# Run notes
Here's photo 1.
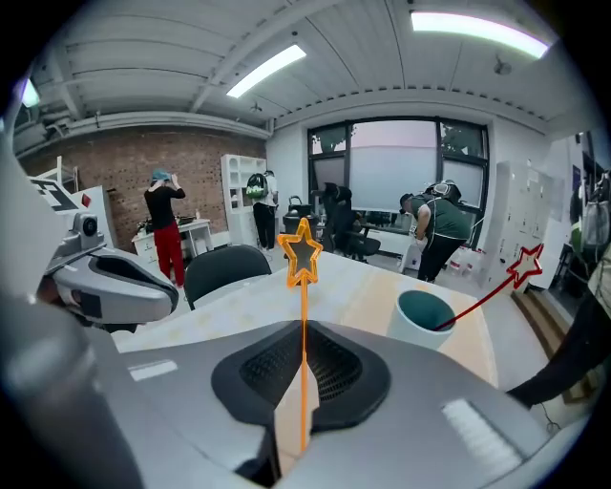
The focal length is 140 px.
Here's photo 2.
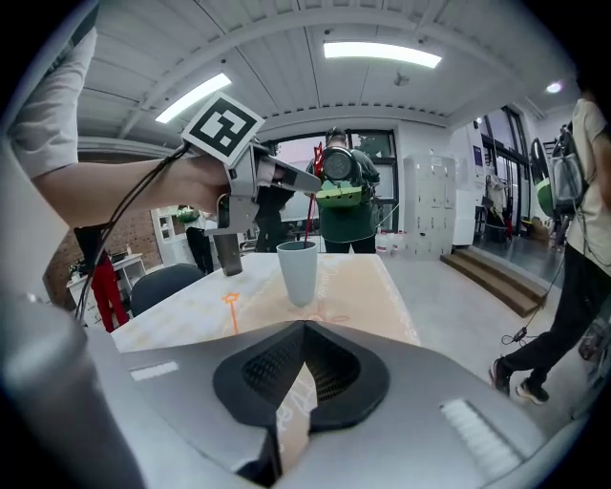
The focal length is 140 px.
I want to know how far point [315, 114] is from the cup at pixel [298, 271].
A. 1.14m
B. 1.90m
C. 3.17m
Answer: C
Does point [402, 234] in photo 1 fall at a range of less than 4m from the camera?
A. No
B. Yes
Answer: B
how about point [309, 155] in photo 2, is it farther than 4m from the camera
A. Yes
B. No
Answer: B
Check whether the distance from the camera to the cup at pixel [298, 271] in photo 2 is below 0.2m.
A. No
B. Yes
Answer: A
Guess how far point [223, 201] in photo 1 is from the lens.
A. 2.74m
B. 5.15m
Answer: A
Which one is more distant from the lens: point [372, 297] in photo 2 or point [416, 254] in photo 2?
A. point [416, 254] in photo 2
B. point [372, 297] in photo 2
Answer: A
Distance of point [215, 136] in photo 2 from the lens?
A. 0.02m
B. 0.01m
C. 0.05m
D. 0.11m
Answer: D
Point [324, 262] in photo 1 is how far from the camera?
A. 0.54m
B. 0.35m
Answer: A
